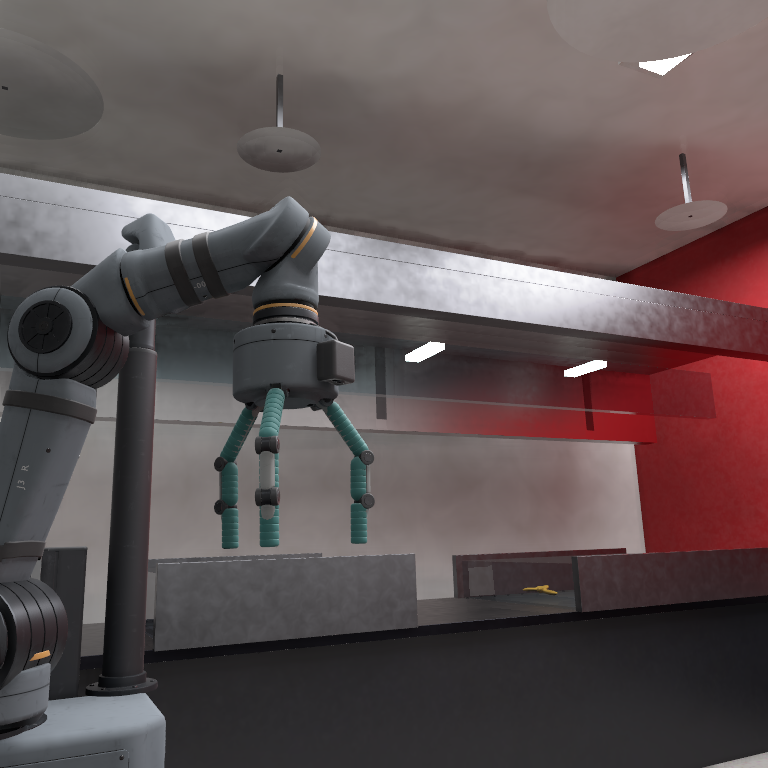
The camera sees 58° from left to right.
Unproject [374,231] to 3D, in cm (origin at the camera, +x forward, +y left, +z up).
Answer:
(602.8, 8.2, 132.2)

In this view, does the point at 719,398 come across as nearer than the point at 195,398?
No

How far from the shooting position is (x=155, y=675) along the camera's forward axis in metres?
2.88

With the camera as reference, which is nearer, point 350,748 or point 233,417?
point 350,748

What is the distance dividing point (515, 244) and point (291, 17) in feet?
10.98

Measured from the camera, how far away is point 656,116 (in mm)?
4482

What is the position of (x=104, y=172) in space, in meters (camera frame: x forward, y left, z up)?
(4.954, 1.991, 1.507)

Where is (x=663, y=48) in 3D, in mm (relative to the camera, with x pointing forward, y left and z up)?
(3264, -1312, 1575)

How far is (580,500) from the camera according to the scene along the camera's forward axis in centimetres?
645.7

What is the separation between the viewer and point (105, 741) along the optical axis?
0.72 metres

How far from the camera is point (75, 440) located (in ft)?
2.22

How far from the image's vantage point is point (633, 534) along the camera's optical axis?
6651 mm

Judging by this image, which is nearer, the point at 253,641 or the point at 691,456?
the point at 253,641

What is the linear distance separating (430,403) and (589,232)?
8.231ft

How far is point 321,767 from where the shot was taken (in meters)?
3.09

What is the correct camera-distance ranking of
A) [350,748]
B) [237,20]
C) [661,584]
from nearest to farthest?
[350,748]
[237,20]
[661,584]

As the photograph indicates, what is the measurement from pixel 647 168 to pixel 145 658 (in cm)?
458.6

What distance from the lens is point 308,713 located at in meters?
3.12

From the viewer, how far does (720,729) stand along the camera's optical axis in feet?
13.59

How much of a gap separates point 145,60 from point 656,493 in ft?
18.23

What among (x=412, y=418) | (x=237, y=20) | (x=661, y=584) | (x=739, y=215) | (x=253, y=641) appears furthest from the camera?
(x=739, y=215)

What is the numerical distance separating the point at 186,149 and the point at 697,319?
3548 mm

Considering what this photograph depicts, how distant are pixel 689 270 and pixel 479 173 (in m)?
2.55
